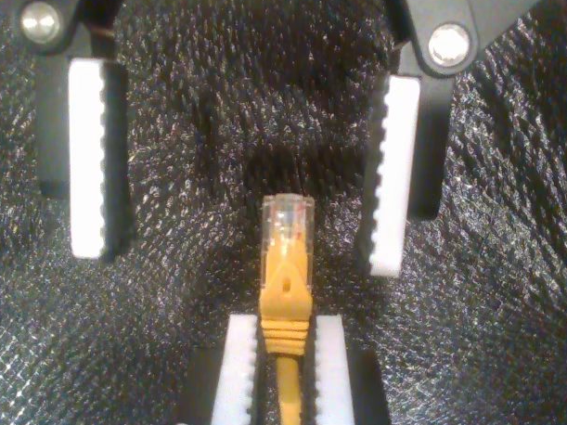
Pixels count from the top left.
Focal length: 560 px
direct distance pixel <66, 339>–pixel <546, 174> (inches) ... 14
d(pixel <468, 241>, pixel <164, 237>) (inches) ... 8
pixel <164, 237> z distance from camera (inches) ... 16
